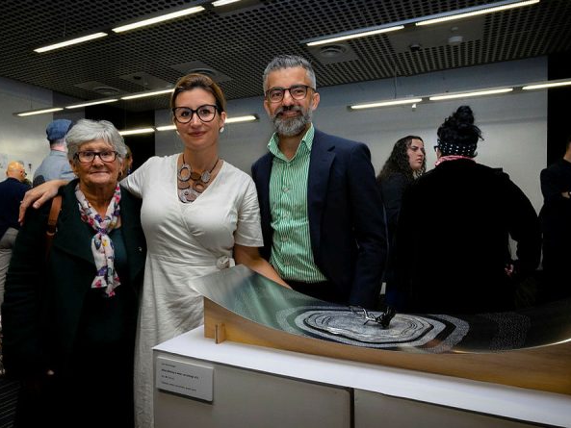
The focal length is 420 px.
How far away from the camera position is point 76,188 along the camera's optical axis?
4.71 feet

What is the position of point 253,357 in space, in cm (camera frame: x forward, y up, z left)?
(82, -28, 6)

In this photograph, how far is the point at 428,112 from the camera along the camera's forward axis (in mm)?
7535

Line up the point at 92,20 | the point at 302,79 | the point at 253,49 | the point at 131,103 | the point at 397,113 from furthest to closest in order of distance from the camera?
the point at 131,103, the point at 397,113, the point at 253,49, the point at 92,20, the point at 302,79

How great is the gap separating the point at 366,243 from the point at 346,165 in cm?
26

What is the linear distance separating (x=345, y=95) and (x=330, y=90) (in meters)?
0.32

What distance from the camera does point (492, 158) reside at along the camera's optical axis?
7.26 metres

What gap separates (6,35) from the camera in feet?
17.9

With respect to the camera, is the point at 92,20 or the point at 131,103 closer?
the point at 92,20

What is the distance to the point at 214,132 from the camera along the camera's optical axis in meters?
1.41

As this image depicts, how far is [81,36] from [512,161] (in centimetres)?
654

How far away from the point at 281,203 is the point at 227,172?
22cm

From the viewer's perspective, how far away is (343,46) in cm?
620

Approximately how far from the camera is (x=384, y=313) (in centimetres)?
94

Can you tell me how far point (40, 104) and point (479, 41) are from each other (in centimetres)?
782

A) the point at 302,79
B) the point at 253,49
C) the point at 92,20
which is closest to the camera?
the point at 302,79

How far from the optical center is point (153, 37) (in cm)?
551

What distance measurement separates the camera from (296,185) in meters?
1.41

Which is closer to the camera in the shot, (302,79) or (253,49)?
(302,79)

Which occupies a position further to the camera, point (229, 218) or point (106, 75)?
point (106, 75)

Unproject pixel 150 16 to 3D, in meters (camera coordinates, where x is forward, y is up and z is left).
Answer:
(3.72, 1.77, 1.21)

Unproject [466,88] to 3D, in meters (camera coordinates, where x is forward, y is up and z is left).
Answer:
(7.45, 2.16, -3.08)

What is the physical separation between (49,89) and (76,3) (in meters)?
4.28
